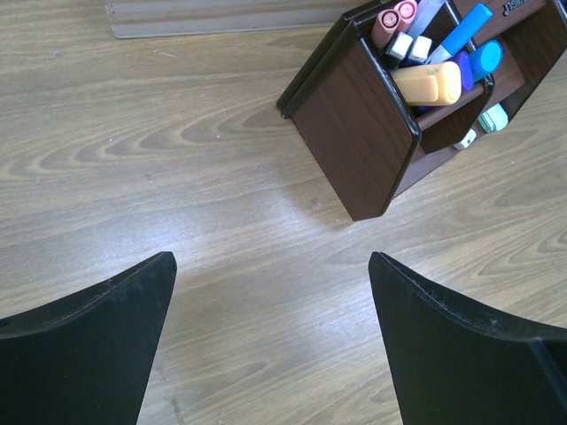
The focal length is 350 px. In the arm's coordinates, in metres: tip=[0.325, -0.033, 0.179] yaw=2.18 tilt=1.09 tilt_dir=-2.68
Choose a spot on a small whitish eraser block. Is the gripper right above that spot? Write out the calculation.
Small whitish eraser block: at (422, 46)
Where the gripper would land: (229, 272)
Offset right in the picture ≈ 0.091 m
Offset up in the picture ≈ 0.125 m
Picture right, in the arm's axes = (cos(yaw), sin(yaw)) = (cos(2.18), sin(2.18)) = (-0.572, 0.820)
Picture up, in the arm's axes = (-sin(yaw), cos(yaw)) = (-0.820, -0.572)
Move = offset right × picture right + offset up × picture up = 0.091 × (-0.572, 0.820) + 0.125 × (-0.820, -0.572) = (-0.155, 0.003) m
Goal = tip + move = (0.325, -0.033) + (-0.155, 0.003) = (0.170, -0.030) m
Distance to move = √((-0.155)² + 0.003²) = 0.155 m
Lined up (within 0.02 m)? 0.155 ≥ 0.02, so no
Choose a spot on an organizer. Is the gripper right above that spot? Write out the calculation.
Organizer: at (373, 148)
Where the gripper would land: (229, 272)
Offset right in the picture ≈ 0.091 m
Offset up in the picture ≈ 0.087 m
Picture right, in the arm's axes = (cos(yaw), sin(yaw)) = (cos(2.18), sin(2.18)) = (-0.572, 0.820)
Picture up, in the arm's axes = (-sin(yaw), cos(yaw)) = (-0.820, -0.572)
Move = offset right × picture right + offset up × picture up = 0.091 × (-0.572, 0.820) + 0.087 × (-0.820, -0.572) = (-0.123, 0.025) m
Goal = tip + move = (0.325, -0.033) + (-0.123, 0.025) = (0.202, -0.008) m
Distance to move = √((-0.123)² + 0.025²) = 0.126 m
Lined up (within 0.02 m)? 0.126 ≥ 0.02, so no
